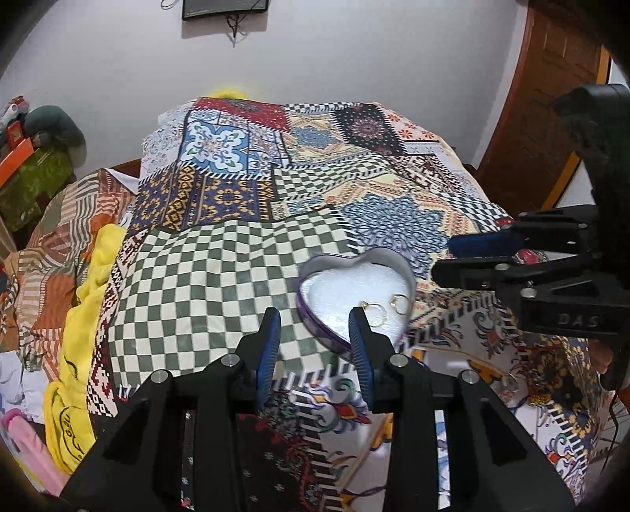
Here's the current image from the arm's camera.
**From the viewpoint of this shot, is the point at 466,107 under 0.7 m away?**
no

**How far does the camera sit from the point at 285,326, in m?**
0.20

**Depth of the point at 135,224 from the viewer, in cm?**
30

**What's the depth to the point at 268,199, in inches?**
14

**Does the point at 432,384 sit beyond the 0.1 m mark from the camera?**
no

